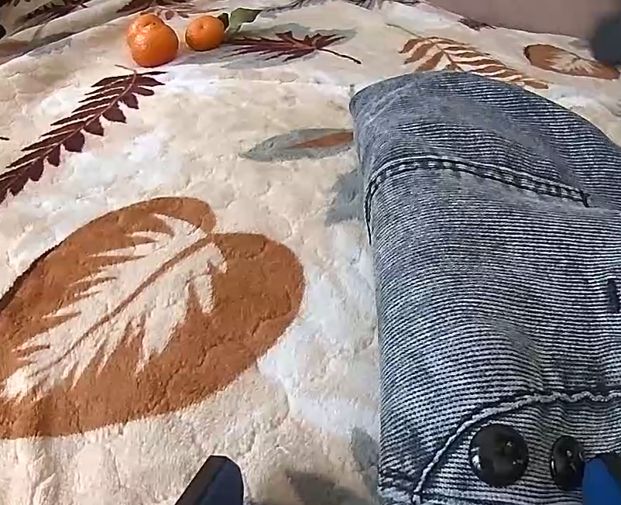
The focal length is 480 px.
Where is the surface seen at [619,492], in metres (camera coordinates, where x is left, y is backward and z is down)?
(-0.062, -0.073, 0.048)

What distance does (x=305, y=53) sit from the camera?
37.3cm

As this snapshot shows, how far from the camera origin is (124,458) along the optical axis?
4.86 inches

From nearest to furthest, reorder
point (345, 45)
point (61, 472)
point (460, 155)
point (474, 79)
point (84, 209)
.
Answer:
point (61, 472)
point (460, 155)
point (474, 79)
point (84, 209)
point (345, 45)

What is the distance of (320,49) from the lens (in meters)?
0.382

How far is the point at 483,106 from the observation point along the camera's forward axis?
0.575ft

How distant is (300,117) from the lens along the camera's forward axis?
282 millimetres

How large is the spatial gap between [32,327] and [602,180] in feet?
0.744

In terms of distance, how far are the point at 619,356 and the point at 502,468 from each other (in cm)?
4.8

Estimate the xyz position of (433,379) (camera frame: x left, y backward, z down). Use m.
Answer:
(-0.028, -0.104, 0.029)

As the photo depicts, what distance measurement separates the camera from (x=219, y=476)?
0.322 ft

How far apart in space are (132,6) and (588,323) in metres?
0.545

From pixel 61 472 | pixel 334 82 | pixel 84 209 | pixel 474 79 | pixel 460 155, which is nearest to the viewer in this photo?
pixel 61 472

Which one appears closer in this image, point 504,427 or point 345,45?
point 504,427

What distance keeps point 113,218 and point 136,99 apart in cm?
13.4

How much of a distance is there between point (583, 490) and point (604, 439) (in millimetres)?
15

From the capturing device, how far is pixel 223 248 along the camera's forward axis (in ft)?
0.635

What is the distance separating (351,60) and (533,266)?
0.961ft

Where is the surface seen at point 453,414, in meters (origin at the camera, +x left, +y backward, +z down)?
(-0.031, -0.097, 0.036)

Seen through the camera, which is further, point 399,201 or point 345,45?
point 345,45

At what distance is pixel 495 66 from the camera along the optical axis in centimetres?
36.5

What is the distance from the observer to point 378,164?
0.530ft

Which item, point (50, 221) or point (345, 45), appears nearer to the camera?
point (50, 221)
